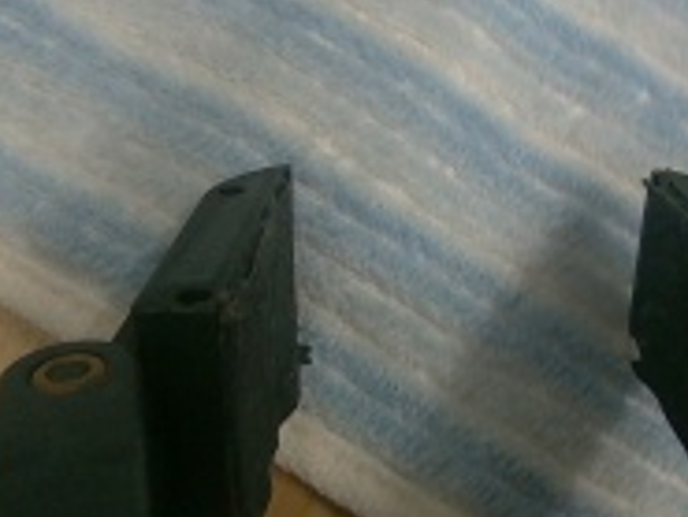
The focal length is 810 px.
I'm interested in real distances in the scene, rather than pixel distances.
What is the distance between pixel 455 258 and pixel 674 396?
0.05 metres

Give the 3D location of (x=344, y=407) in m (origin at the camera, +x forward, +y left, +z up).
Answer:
(0.133, 0.000, -0.024)

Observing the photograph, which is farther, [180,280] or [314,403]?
[314,403]

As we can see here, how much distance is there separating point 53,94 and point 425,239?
2.52 inches

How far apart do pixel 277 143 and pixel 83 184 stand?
0.102 feet

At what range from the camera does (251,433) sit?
0.08 metres

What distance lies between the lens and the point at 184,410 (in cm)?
7.7

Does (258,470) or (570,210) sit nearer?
(258,470)

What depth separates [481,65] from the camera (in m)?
0.13

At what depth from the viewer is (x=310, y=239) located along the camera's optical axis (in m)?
0.13

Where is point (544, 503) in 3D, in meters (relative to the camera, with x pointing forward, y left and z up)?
(0.133, -0.033, -0.040)

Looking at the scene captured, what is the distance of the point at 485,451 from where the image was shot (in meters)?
0.13

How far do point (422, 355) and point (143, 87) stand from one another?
0.06 m

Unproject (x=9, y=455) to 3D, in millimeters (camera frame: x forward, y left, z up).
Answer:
(63, 25, -15)

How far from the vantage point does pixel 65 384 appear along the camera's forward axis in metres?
0.07

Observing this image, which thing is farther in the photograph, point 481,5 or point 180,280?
point 481,5

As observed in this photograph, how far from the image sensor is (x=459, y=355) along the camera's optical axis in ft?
0.44

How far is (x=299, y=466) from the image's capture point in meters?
0.13

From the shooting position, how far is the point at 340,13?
0.13 m

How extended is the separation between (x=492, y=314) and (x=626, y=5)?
0.193 feet

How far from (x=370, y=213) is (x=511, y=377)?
36 mm
